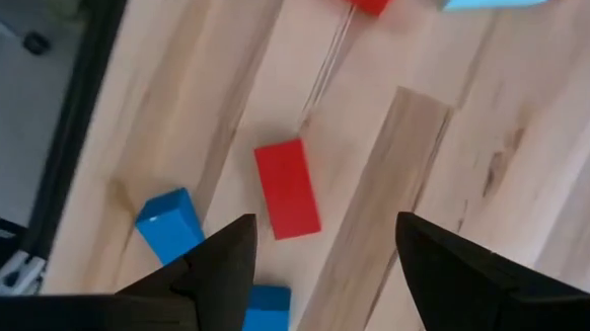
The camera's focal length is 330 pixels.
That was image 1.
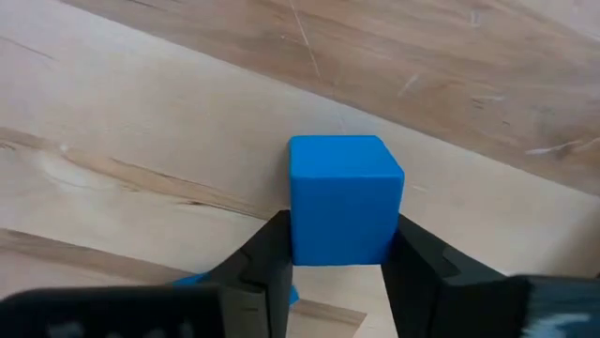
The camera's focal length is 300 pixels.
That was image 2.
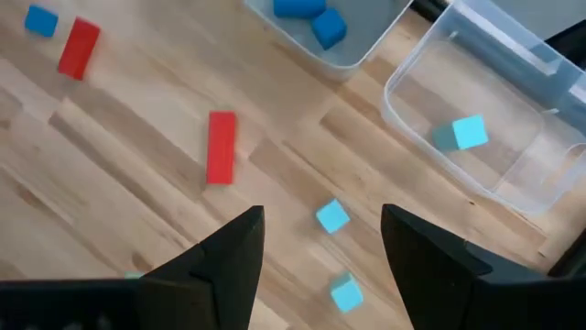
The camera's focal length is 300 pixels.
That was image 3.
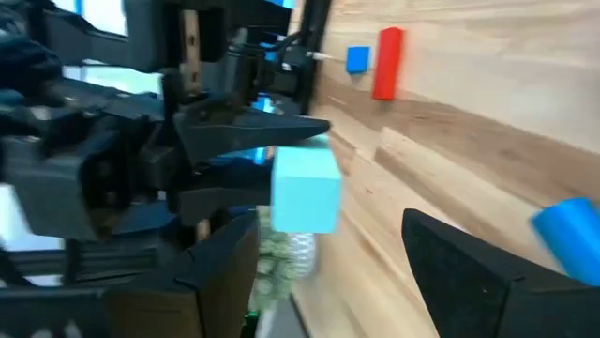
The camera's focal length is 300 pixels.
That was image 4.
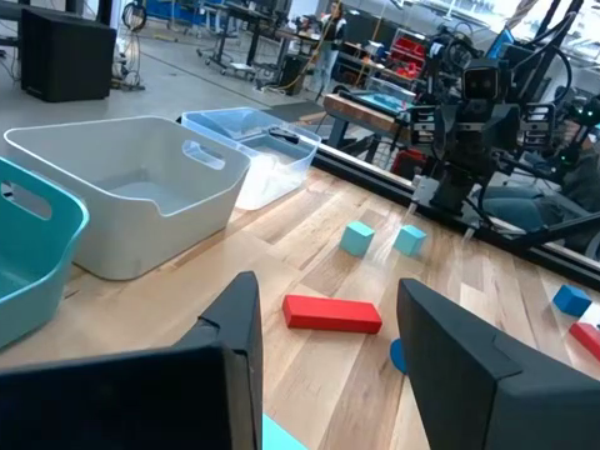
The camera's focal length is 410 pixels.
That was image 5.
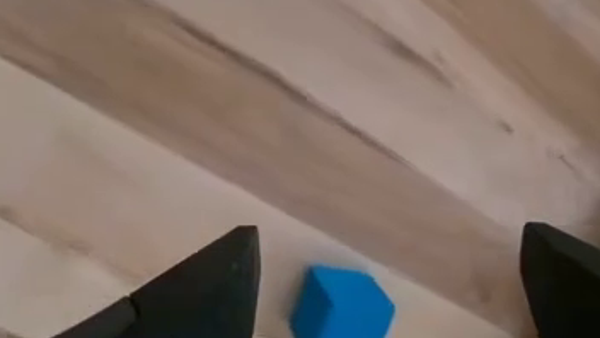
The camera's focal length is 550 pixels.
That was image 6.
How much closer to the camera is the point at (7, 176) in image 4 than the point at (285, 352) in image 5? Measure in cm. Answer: 17.3 centimetres
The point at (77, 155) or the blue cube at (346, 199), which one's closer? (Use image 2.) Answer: the blue cube at (346, 199)
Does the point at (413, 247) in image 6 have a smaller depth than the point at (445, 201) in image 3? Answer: yep
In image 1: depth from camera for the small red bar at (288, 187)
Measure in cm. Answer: about 20.7 centimetres
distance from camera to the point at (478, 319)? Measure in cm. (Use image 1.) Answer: about 6.3 centimetres
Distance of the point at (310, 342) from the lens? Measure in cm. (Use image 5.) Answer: about 33.5 centimetres
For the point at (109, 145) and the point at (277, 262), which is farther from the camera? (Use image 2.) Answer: the point at (109, 145)
